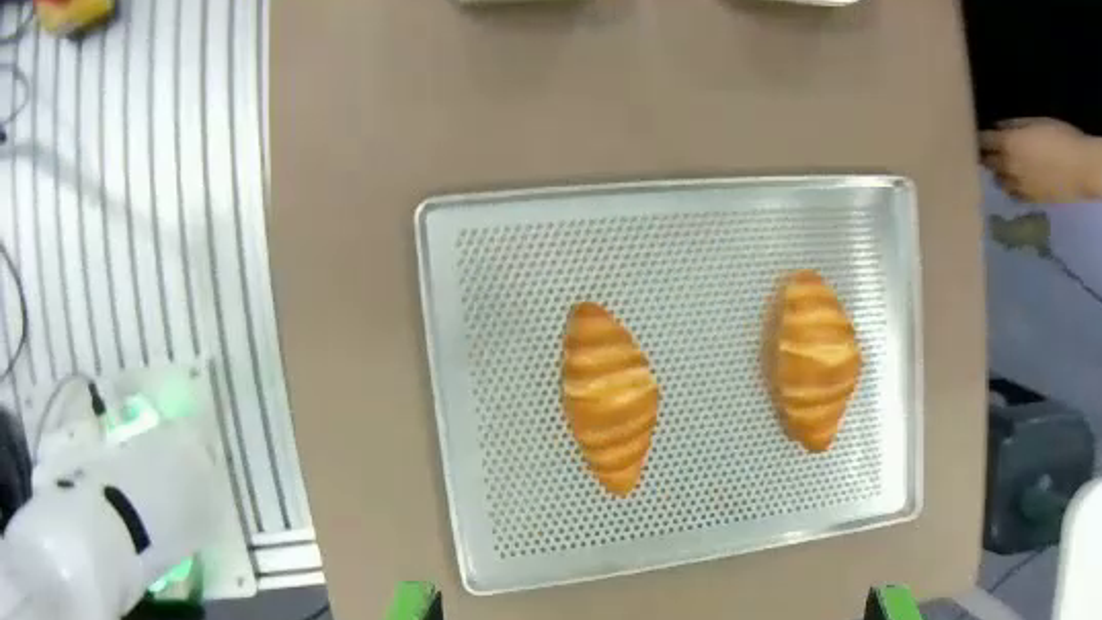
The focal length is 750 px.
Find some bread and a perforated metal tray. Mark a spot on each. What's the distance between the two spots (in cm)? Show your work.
Bread: pixel (608, 386), depth ≈ 52.5 cm
Perforated metal tray: pixel (686, 259), depth ≈ 57.1 cm
Gap across the image ≈ 11.3 cm
Depth gap = 57.1 − 52.5 = 4.6 cm
Straight-line distance = √(gap across the image² + depth gap²) = √(11.3² + 4.6²) = 12.2 cm
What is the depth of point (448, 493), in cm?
54.7
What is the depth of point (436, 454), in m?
0.549
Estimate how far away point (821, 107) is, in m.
0.579
